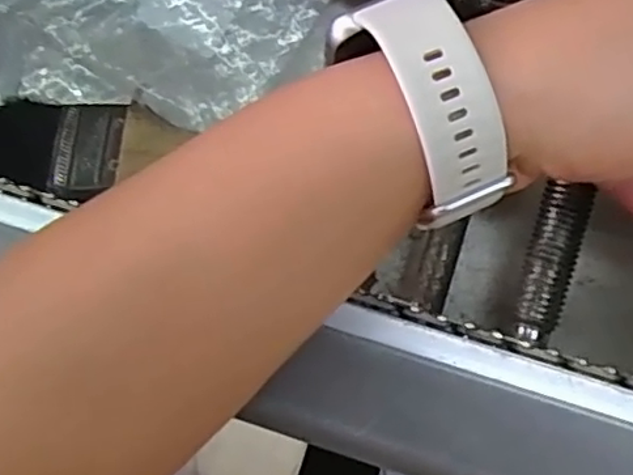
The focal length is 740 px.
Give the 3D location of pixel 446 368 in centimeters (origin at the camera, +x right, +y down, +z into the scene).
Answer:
(4.1, 4.2, 24.4)

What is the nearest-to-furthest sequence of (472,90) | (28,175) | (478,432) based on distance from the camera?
1. (472,90)
2. (478,432)
3. (28,175)

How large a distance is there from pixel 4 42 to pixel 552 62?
0.881 ft

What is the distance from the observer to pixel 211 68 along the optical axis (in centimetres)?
33.6

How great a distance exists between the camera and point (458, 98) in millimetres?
179

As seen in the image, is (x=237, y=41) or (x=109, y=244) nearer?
(x=109, y=244)

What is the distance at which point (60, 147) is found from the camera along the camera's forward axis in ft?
1.051

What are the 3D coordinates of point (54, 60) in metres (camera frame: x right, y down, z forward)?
(-0.126, -0.085, 0.345)

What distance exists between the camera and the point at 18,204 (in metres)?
0.254

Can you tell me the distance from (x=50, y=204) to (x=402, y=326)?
0.130 metres

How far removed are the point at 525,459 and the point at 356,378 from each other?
0.057 metres

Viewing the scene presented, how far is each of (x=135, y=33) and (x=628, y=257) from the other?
0.825ft

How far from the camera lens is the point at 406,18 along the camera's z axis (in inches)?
7.17

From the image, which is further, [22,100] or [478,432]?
[22,100]

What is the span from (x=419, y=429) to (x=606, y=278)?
0.515 ft

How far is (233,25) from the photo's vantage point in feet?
1.097

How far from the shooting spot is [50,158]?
319 mm

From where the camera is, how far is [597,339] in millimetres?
350

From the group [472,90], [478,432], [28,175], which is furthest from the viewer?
[28,175]

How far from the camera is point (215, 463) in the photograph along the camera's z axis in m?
0.477

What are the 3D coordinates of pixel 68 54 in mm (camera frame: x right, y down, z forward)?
(-119, -88, 345)

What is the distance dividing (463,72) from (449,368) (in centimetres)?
10.4

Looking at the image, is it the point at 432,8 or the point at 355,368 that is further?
the point at 355,368
